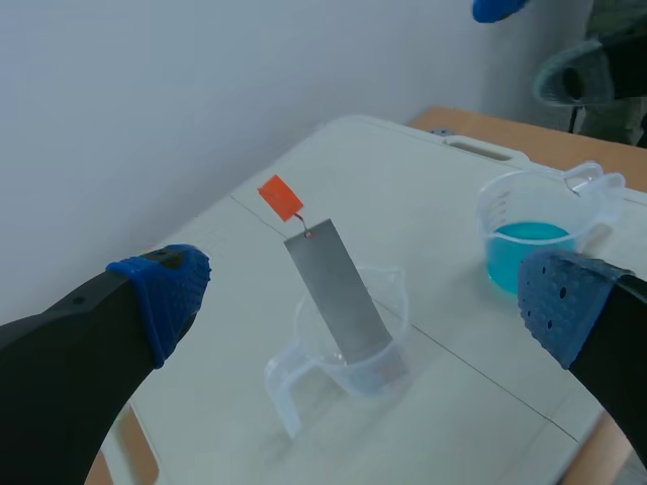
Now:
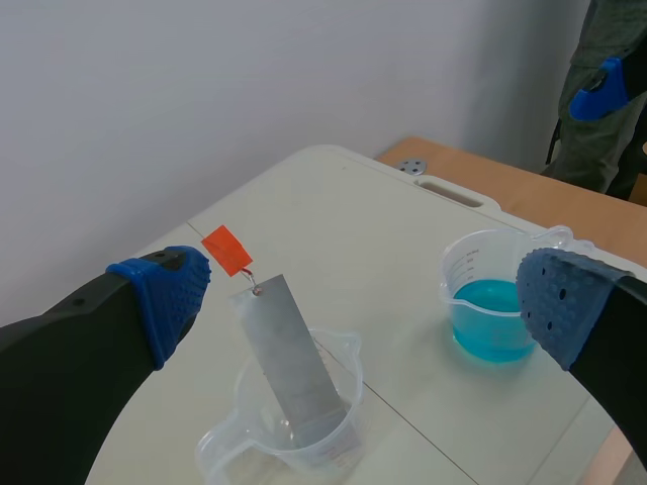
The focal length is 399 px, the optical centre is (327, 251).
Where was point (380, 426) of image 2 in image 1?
[425, 357]
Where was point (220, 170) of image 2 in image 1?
[253, 146]
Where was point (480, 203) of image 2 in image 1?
[509, 157]
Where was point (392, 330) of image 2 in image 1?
[431, 275]
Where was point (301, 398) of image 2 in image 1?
[353, 331]
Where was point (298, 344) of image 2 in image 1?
[348, 281]
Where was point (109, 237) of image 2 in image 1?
[156, 215]
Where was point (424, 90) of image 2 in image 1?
[446, 56]
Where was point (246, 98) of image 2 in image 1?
[274, 75]
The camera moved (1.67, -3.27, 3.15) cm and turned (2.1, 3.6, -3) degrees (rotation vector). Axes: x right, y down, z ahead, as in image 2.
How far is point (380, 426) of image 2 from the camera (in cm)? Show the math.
Match in image 1: (425, 357)
Lens distortion: small
With the camera's turn undone = (425, 357) rotated by (-2.1, -3.6, 3) degrees = (394, 376)
Shift in y = 376 - 426 = -50 px
Pixels from centre = 376 - 251 = 125 px
Depth = (focal length * move down - pixels from centre * move ahead) / shift = (399 * (-3.27) - 125 * 3.15) / (-50) = (-1304.73 - 393.75) / (-50) = -1698.48 / (-50) = 34.0 cm
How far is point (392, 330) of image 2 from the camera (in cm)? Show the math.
Match in image 1: (431, 275)
Lens distortion: small
With the camera's turn undone = (431, 275) rotated by (-2.1, -3.6, 3) degrees = (403, 294)
Shift in y = 294 - 330 = -36 px
Pixels from centre = 294 - 251 = 43 px
Depth = (focal length * move down - pixels from centre * move ahead) / shift = (399 * (-3.27) - 43 * 3.15) / (-36) = (-1304.73 - 135.45) / (-36) = -1440.18 / (-36) = 40.0 cm
